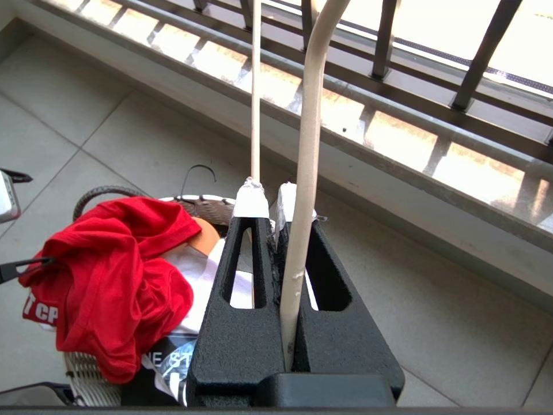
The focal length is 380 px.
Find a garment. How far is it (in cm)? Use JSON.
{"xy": [111, 293], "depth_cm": 42.2}
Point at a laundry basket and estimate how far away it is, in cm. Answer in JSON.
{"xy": [95, 392], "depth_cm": 50.8}
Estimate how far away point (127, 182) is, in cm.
103.0
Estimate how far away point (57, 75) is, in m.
1.26
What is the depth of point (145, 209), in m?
0.47
